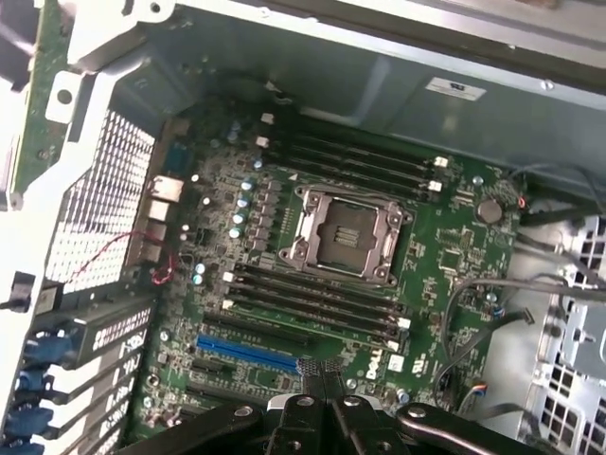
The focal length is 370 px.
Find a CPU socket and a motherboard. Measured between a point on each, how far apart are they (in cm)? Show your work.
CPU socket: at (347, 229), depth ≈ 32.0 cm
Motherboard: at (329, 237), depth ≈ 31.9 cm
Gap in the image plane ≈ 1.8 cm
Depth gap = 32.0 − 31.9 = 0.1 cm
Total distance = √(gap in the image plane² + depth gap²) = √(1.8² + 0.1²) = 1.8 cm
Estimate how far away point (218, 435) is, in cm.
8.7
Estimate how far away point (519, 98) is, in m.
0.201
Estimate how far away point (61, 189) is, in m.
0.174
